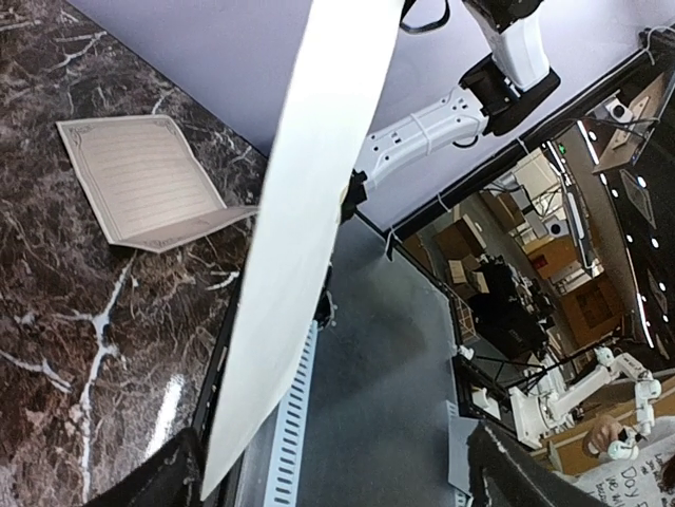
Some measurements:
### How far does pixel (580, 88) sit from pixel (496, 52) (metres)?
0.369 metres

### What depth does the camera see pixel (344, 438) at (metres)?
0.398 metres

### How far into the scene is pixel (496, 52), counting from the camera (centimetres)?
32.0 centimetres

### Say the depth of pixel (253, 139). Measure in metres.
0.650 metres

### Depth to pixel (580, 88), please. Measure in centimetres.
51.9 centimetres

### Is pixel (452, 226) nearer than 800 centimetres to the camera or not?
yep

